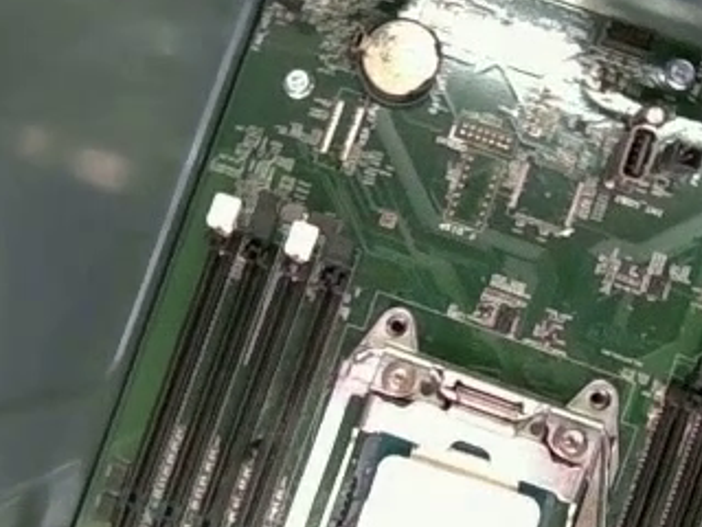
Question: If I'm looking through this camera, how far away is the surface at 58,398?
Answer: 19.3 centimetres

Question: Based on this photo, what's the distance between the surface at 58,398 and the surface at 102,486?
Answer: 4.7 centimetres

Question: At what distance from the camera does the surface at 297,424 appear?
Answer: 22.7 centimetres

